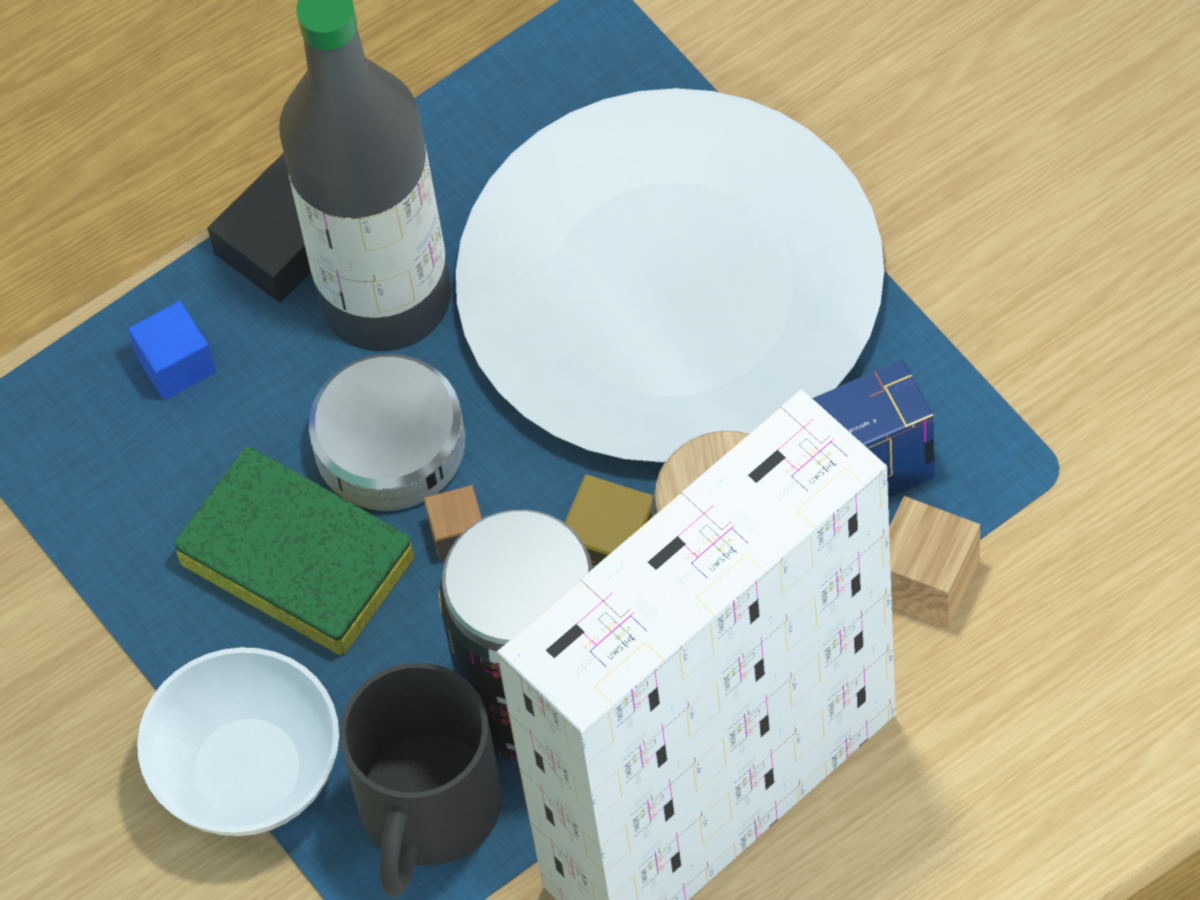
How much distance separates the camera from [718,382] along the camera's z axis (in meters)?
2.846

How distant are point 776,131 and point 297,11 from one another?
0.379 m

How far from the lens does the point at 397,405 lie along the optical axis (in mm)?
2818

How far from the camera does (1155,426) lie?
2.822 meters

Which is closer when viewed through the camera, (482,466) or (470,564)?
(470,564)

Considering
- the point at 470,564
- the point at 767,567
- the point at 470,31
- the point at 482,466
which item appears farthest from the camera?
the point at 470,31

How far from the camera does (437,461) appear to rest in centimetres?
280.2

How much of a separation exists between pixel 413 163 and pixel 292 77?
1166 millimetres

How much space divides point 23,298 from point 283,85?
262mm

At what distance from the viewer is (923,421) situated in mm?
2749

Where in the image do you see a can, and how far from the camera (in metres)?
[387, 432], 2.810 metres

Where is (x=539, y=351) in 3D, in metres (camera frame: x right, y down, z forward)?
(-0.034, -0.055, 2.858)

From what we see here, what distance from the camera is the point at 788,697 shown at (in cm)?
260.9

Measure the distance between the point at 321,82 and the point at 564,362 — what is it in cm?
27.1

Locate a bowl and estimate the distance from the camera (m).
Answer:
[238, 741], 2.763 m

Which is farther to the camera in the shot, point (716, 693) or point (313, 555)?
point (313, 555)

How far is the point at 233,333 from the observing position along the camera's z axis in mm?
2887

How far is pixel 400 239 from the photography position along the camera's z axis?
9.104ft

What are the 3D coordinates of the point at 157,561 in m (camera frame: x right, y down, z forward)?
(-0.246, 0.062, 2.822)
